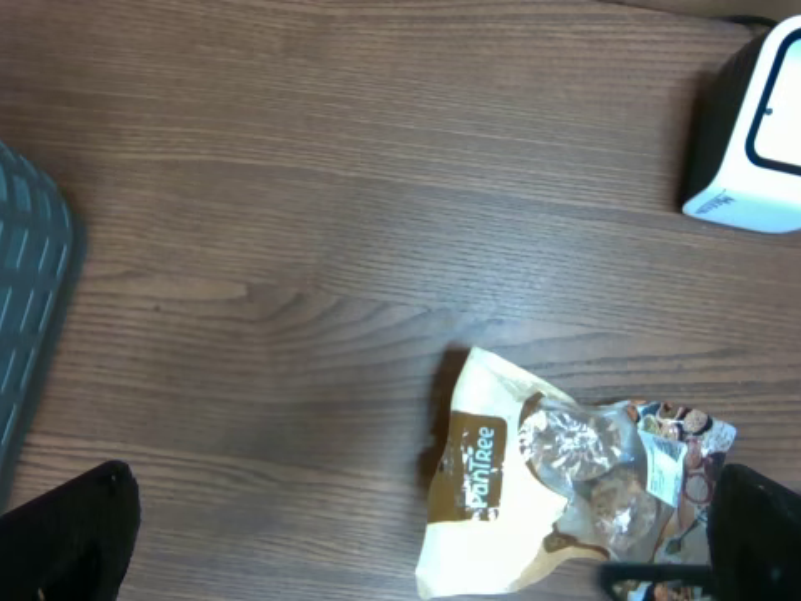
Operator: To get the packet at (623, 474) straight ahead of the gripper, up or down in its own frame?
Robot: down
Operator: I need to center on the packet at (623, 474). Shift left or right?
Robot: right
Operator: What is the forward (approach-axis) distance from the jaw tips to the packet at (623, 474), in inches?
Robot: 8.3
